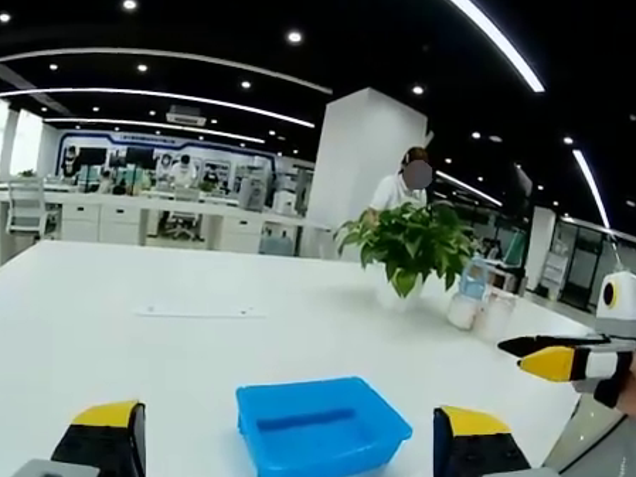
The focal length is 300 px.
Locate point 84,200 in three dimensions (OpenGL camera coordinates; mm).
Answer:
(-2039, 391, -2034)

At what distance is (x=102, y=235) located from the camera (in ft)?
7.036

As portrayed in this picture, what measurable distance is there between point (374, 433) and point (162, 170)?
584.3 cm

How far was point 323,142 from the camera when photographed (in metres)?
3.869

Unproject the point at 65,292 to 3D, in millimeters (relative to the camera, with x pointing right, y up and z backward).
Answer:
(-544, -104, -470)

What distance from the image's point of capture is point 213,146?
544.7cm

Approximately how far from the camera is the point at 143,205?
2.337 meters

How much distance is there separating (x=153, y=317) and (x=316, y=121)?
208.75 inches

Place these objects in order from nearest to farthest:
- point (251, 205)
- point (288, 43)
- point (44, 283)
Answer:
1. point (44, 283)
2. point (288, 43)
3. point (251, 205)

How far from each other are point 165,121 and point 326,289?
5664 mm

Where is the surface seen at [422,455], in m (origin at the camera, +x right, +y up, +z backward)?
(0.137, -0.263, -0.283)

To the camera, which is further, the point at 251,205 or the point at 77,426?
the point at 251,205

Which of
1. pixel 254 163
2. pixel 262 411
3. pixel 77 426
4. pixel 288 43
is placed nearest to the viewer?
pixel 77 426

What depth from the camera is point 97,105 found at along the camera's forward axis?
434.3cm

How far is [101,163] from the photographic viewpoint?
419.4 centimetres

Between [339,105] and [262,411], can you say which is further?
[339,105]

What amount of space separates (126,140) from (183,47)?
2963 millimetres

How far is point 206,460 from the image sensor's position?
0.732ft

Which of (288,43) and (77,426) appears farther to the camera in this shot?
(288,43)

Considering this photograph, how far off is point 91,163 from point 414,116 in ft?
17.224

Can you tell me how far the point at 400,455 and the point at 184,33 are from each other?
3722 millimetres

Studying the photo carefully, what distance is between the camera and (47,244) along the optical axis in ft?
2.411

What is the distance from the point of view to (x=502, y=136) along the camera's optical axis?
3535mm
